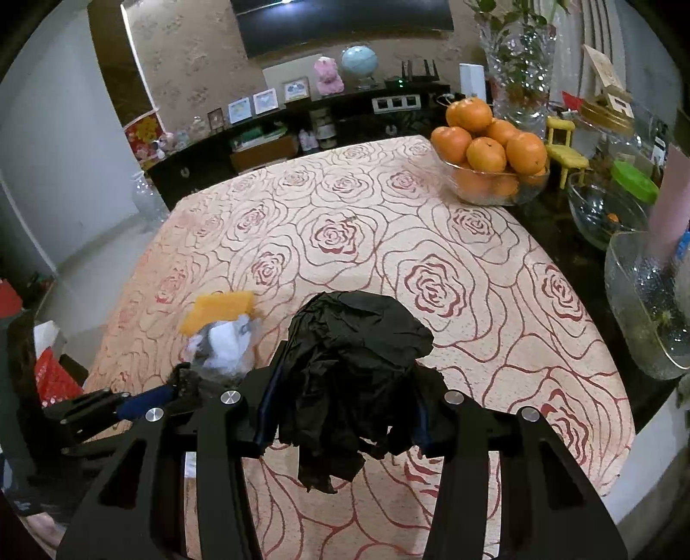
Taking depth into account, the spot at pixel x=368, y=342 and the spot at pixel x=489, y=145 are 10.9 inches apart.
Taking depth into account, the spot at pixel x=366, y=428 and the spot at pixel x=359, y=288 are 7.3 inches apart.
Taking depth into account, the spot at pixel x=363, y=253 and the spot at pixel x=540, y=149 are 9.5 inches apart.
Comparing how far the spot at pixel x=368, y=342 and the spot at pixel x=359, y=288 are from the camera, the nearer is the spot at pixel x=368, y=342.
